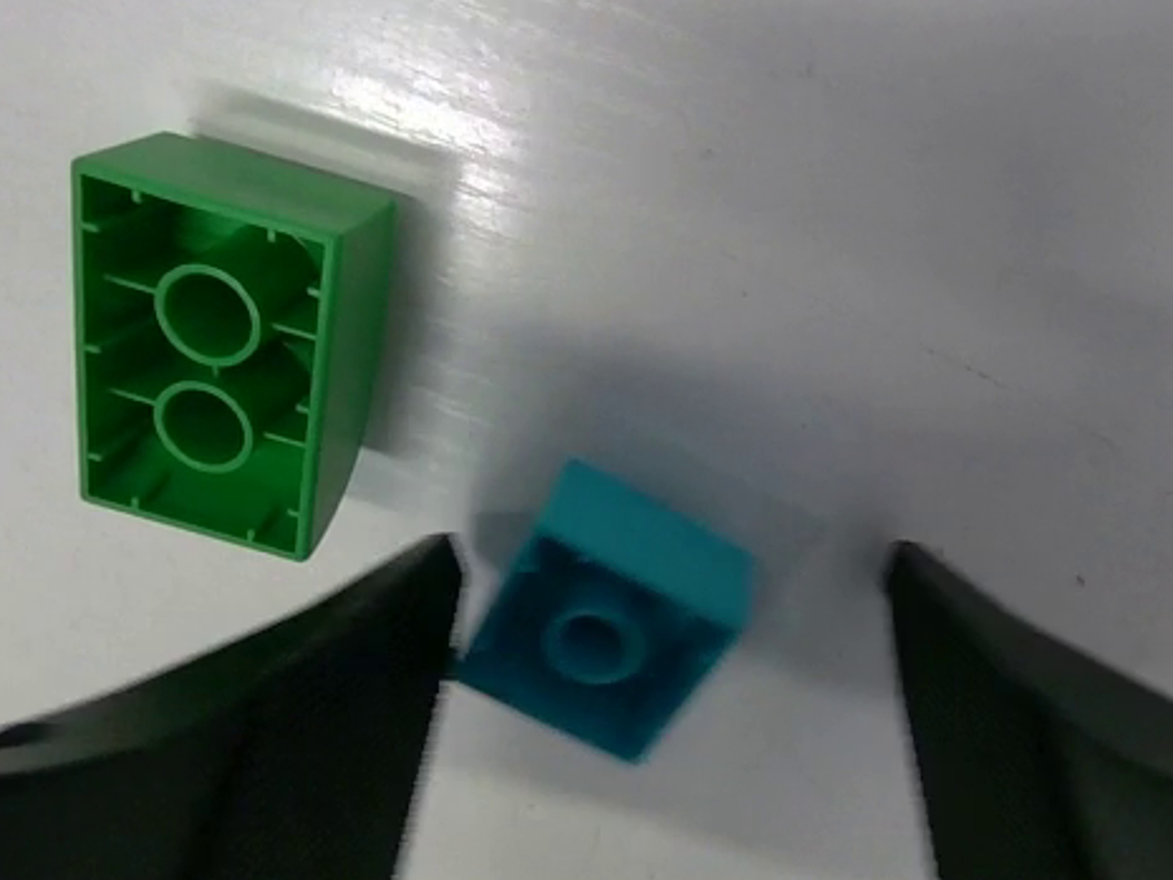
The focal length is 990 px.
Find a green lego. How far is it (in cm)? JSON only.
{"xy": [233, 266], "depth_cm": 11.7}
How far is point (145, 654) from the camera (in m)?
0.169
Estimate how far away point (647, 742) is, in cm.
14.3
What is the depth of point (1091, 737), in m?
0.076
